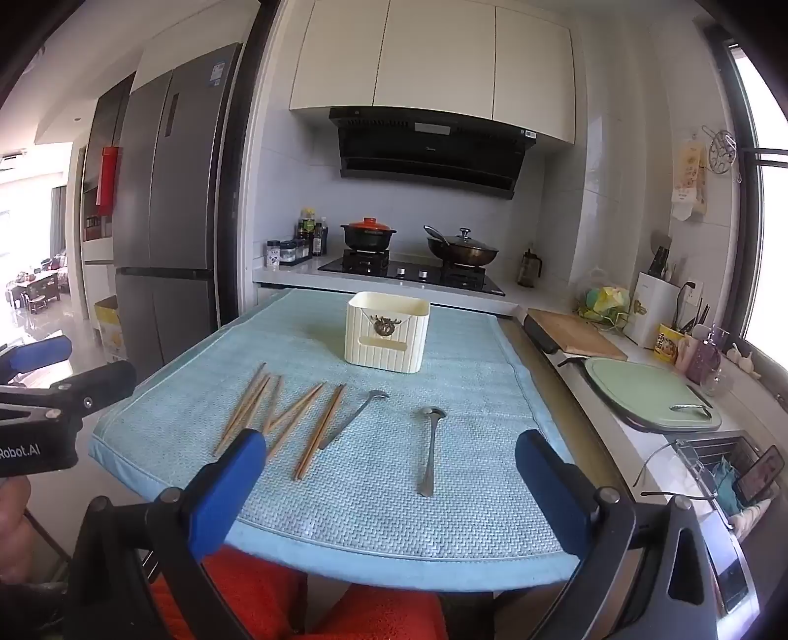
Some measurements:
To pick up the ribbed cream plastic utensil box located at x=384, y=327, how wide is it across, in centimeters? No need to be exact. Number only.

16

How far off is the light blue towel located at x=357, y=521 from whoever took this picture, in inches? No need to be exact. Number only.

12

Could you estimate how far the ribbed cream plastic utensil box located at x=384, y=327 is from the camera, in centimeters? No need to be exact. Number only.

58

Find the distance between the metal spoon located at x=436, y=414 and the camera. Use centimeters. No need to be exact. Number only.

50

